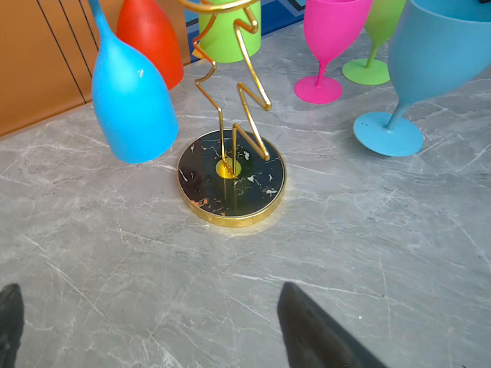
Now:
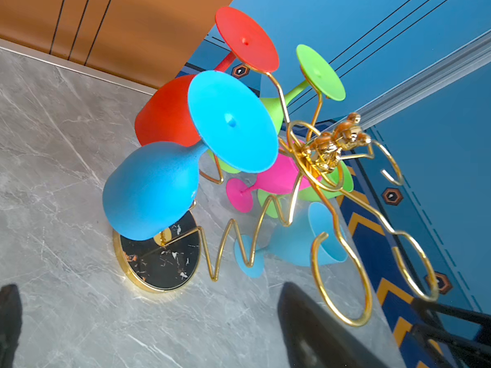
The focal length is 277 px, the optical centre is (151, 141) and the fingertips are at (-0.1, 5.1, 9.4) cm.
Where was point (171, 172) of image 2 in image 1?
[105, 75]
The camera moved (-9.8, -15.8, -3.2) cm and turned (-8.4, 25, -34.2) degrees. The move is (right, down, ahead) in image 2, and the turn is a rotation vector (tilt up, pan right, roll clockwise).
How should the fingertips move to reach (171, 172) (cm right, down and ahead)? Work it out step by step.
In image 1: (105, 75)
Lens distortion: small
With the camera's turn undone = (105, 75) rotated by (8.4, -25, 34.2) degrees = (36, -40)
Parallax in y = -40 - 172 = -212 px
Pixels from centre = -40 - 141 = -181 px
Depth = (focal length · move down - pixels from centre · move ahead) / parallax = (277 · (-15.8) - (-181) · (-3.2)) / (-212) = (-4376.6 - 579.2) / (-212) = -4955.8 / (-212) = 23.4 cm
Right of the camera ≈ 1.6 cm
Down from the camera ≈ 2.4 cm
From the fingertips = (right, down, depth) - fingertips = (1.6, 2.4, 23.4) - (-0.1, 5.1, 9.4) = (1.7, -2.7, 14.0) cm
Between the fingers? no
